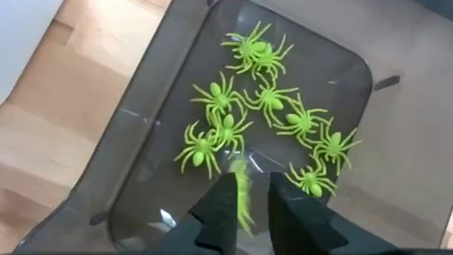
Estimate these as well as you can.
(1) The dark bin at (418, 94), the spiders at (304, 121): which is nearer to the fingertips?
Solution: the spiders
